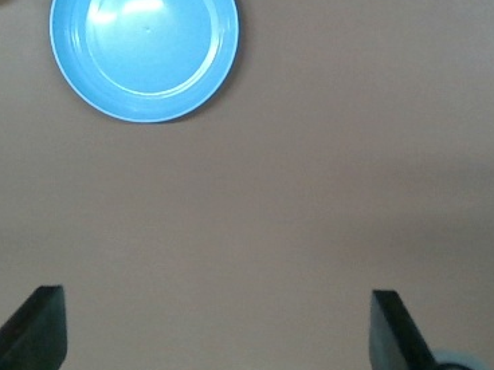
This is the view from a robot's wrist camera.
**how far is the hand from the blue plate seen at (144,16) at the finger tips
(Unit: centimetres) Answer in JSON.**
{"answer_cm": 44.2}

